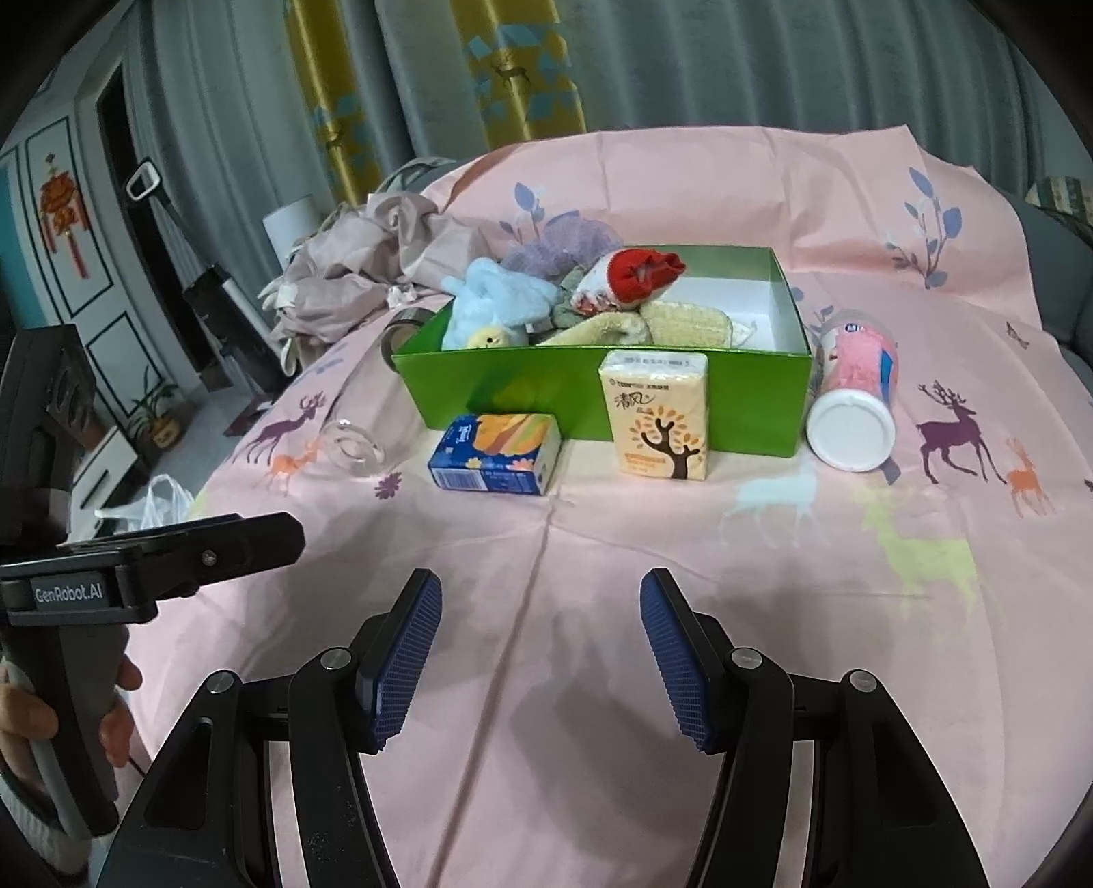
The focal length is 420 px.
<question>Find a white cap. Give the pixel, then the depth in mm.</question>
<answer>(852, 433), 188 millimeters</answer>
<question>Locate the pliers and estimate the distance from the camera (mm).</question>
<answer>Not in this picture</answer>
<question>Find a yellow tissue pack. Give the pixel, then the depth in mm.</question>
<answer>(658, 417), 204 millimeters</answer>
